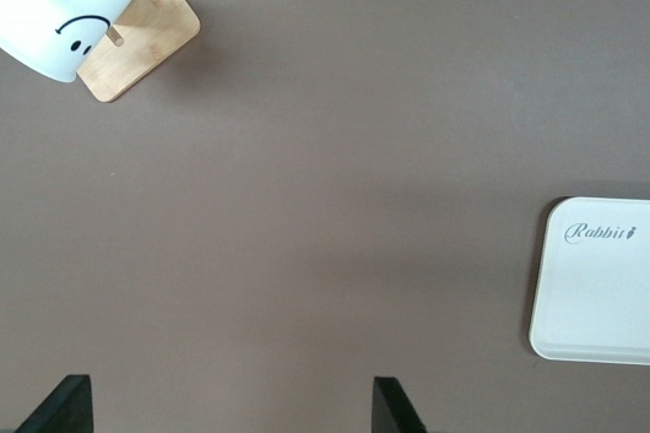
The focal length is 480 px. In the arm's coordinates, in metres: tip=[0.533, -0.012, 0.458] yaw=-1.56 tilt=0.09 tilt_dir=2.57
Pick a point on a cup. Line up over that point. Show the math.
Cup: at (50, 27)
Going straight down, the gripper lands at: (271, 213)
Error right in the picture ≈ -0.137 m
Error up in the picture ≈ 0.170 m
Picture right, in the arm's axes = (cos(yaw), sin(yaw)) = (cos(-1.56), sin(-1.56)) = (0.011, -1.000)
Picture up, in the arm's axes = (-sin(yaw), cos(yaw)) = (1.000, 0.011)
Move = error right × picture right + error up × picture up = -0.137 × (0.011, -1.000) + 0.170 × (1.000, 0.011) = (0.168, 0.139) m
Goal = tip + move = (0.533, -0.012) + (0.168, 0.139) = (0.701, 0.127) m
Distance to move = √(0.168² + 0.139²) = 0.218 m
Lined up to begin with (within 0.02 m)? 0.218 ≥ 0.02, so no
